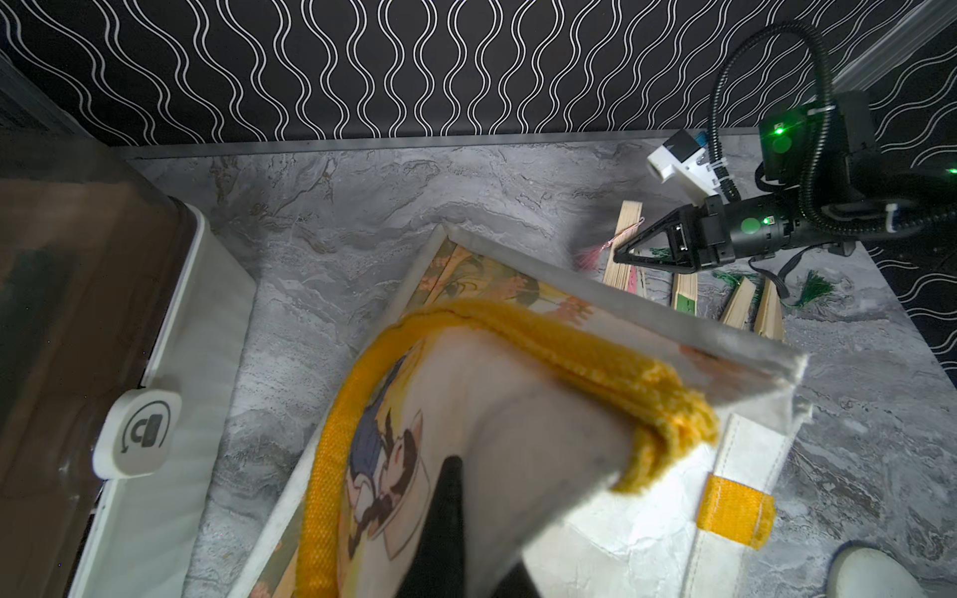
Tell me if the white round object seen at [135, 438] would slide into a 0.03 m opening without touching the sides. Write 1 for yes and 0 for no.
0
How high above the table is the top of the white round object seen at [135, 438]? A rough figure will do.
0.16 m
